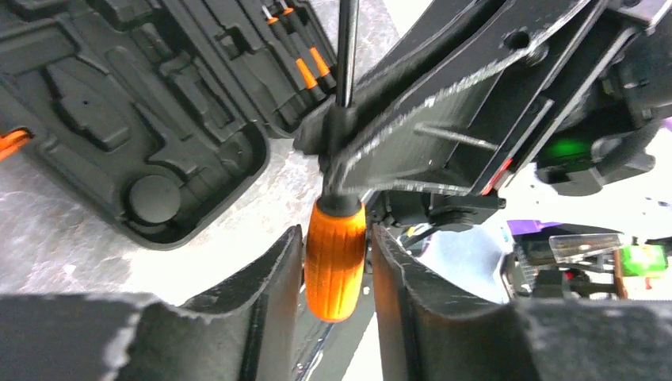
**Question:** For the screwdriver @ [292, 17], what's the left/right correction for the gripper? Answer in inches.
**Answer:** Just about 1.9 in to the left.

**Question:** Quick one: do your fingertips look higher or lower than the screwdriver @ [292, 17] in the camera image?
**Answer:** In the camera image, the fingertips appear lower than the screwdriver @ [292, 17].

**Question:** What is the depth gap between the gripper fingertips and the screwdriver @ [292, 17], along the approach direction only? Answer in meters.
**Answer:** Looks like 0.294 m.

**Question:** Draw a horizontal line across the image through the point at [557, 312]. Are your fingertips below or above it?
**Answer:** In the image, the fingertips are above the point at [557, 312].

